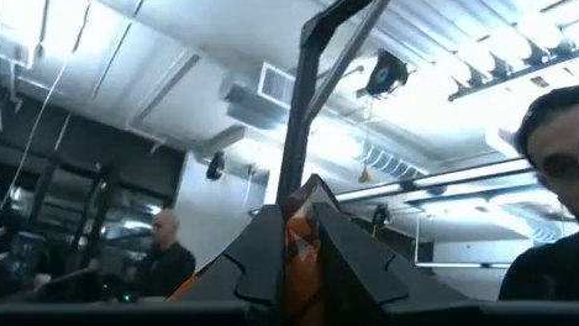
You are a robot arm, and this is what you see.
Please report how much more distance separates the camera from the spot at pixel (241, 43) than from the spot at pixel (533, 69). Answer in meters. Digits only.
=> 0.80
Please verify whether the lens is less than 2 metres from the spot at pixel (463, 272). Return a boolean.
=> false
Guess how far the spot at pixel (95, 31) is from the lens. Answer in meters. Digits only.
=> 3.04
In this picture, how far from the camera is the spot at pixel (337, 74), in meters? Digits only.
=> 0.76
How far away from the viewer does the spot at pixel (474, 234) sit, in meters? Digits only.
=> 5.39
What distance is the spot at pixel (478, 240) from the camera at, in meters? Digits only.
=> 5.47
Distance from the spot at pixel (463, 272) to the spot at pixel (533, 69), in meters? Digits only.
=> 3.95
